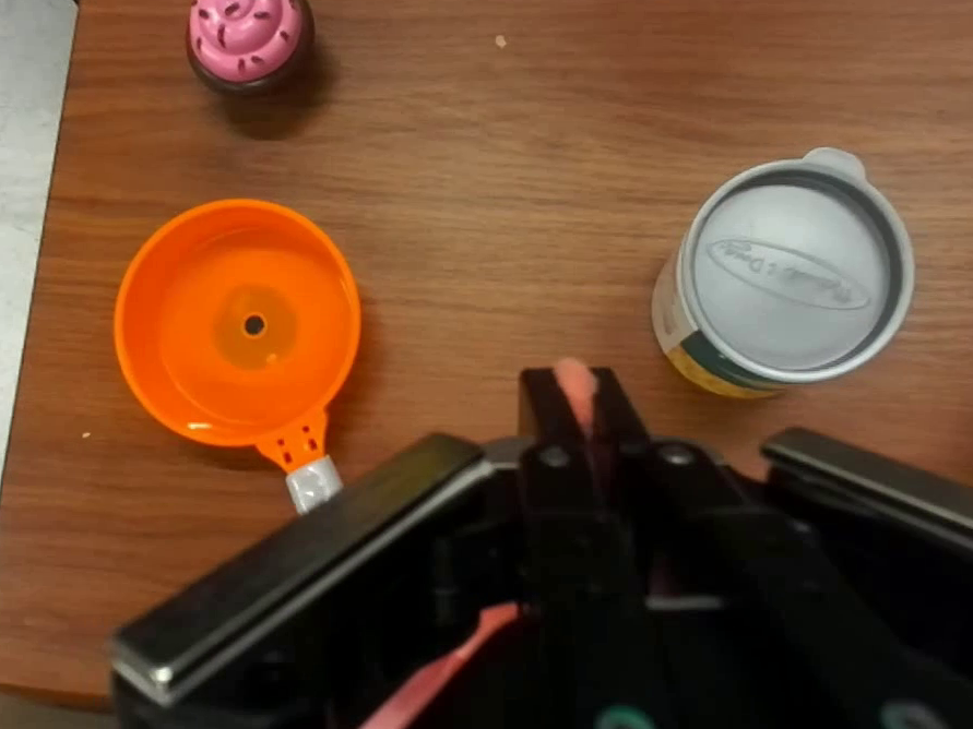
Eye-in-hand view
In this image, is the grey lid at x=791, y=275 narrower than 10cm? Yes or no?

yes

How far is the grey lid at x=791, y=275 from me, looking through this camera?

24.3cm

